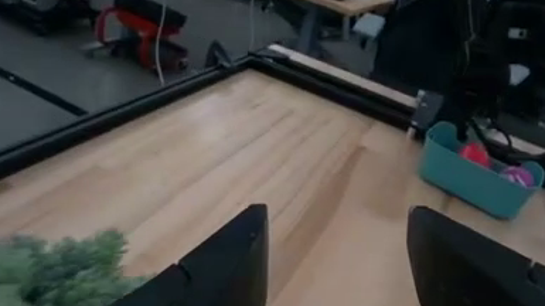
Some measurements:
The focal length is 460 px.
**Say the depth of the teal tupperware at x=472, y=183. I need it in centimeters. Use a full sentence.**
Measured from the camera, the teal tupperware at x=472, y=183 is 57.8 cm away.

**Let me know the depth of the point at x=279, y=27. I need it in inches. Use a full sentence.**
The camera sees the point at x=279, y=27 at a depth of 157.4 in.

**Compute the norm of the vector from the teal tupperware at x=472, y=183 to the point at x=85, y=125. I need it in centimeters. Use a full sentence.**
The distance of the teal tupperware at x=472, y=183 from the point at x=85, y=125 is about 47.4 cm.

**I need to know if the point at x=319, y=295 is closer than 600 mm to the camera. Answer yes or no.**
yes

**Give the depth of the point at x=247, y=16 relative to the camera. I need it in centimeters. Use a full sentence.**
From where the picture was taken, the point at x=247, y=16 is about 442.8 cm away.

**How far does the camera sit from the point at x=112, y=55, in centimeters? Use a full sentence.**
Looking through the camera, the point at x=112, y=55 is about 298.5 cm away.

